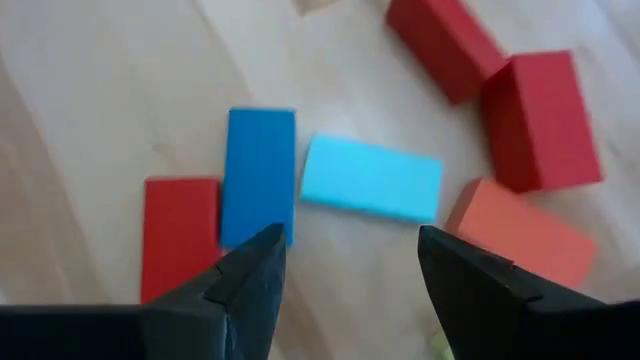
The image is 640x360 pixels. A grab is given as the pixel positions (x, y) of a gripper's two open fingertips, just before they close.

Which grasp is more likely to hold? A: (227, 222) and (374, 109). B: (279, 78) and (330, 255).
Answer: B

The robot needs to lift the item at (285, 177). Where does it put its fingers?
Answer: [[264, 90], [303, 240]]

